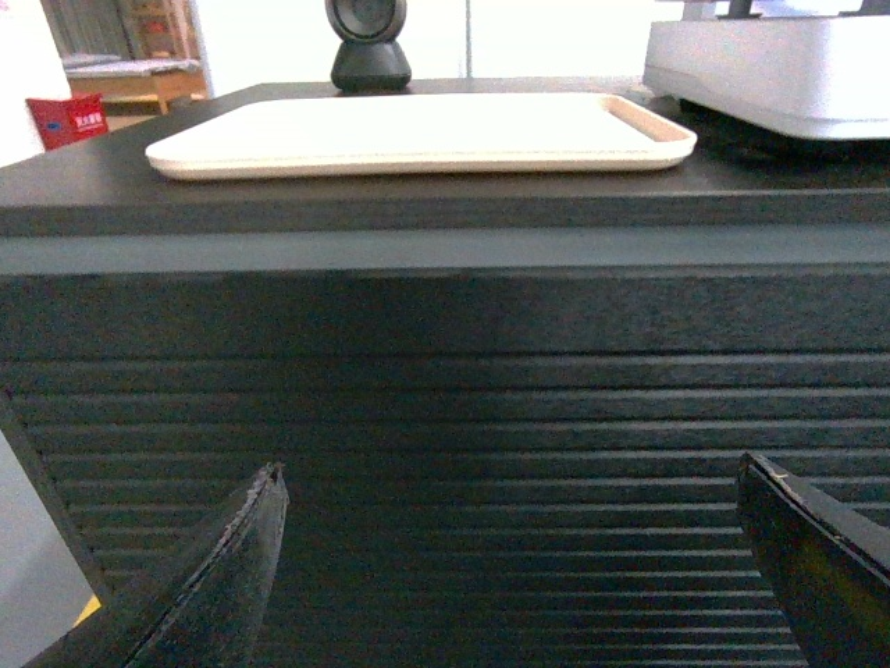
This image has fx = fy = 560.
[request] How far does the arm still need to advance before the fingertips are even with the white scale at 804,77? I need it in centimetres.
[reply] About 22.2 centimetres
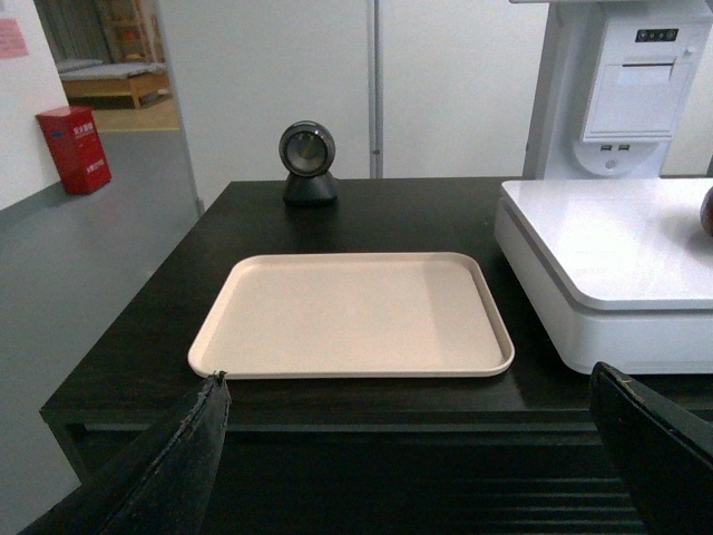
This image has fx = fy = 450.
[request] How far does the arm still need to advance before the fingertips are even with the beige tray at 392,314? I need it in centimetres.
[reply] About 31.4 centimetres
